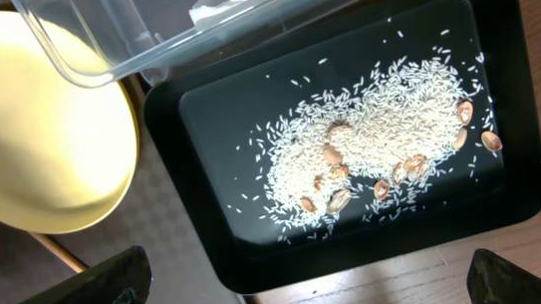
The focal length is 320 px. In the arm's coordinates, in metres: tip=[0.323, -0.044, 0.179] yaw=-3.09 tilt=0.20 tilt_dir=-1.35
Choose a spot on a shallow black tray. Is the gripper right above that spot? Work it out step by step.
Shallow black tray: pixel (206, 106)
Where the gripper would land: (313, 149)
Offset right in the image ≈ -0.092 m
Offset up in the image ≈ 0.036 m
Image right, in the arm's axes = (cos(yaw), sin(yaw)) = (cos(-3.09), sin(-3.09)) = (-0.999, -0.052)
Image up, in the arm's axes = (-sin(yaw), cos(yaw)) = (0.052, -0.999)
Move = offset right × image right + offset up × image up = -0.092 × (-0.999, -0.052) + 0.036 × (0.052, -0.999) = (0.094, -0.031) m
Goal = tip + move = (0.323, -0.044) + (0.094, -0.031) = (0.417, -0.075) m
Distance to move = √(0.094² + (-0.031)²) = 0.099 m
Lined up (within 0.02 m)? 0.099 ≥ 0.02, so no
